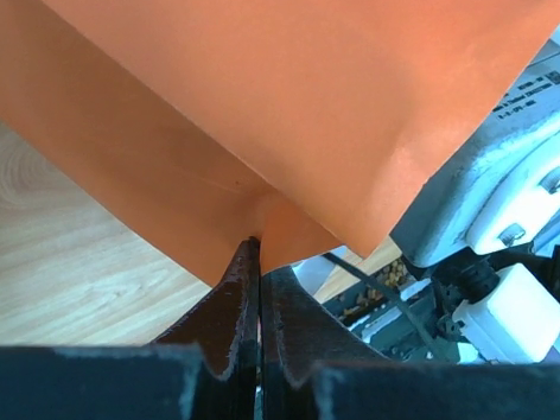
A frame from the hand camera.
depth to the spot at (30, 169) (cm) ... 28
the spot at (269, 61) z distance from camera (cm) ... 10
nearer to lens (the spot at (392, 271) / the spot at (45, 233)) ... spot at (45, 233)
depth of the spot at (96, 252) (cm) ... 31
